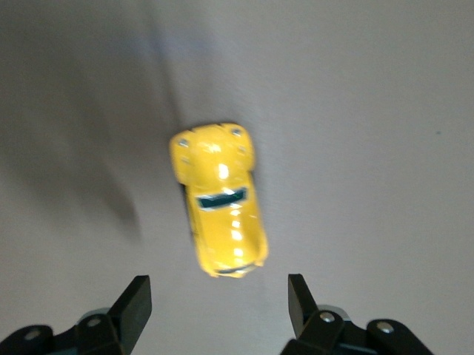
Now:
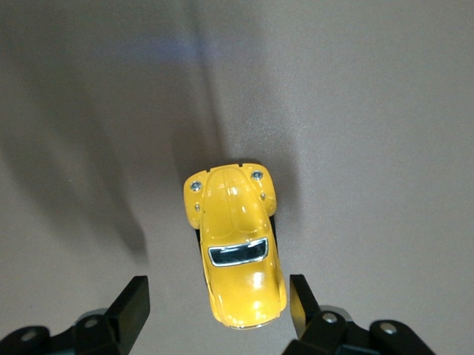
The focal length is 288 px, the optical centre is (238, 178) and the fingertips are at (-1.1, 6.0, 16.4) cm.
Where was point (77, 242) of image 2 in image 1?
[69, 223]
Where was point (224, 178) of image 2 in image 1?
[207, 135]
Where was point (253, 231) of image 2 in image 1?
[235, 180]
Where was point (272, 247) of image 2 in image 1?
[252, 195]
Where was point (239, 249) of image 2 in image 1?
[224, 197]
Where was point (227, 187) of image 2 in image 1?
[211, 142]
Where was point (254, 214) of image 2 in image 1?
[236, 165]
